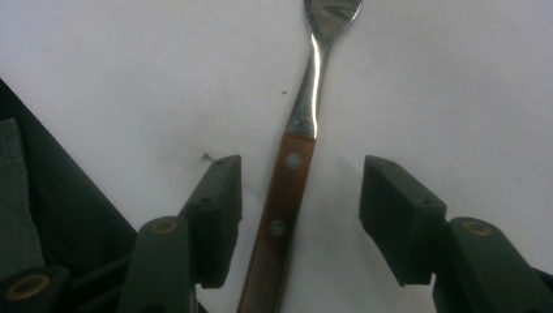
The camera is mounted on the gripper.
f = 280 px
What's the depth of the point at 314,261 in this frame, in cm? About 12.2 cm
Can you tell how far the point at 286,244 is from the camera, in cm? About 11.2 cm
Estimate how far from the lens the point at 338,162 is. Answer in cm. About 12.0 cm
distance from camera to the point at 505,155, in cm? About 11.6 cm
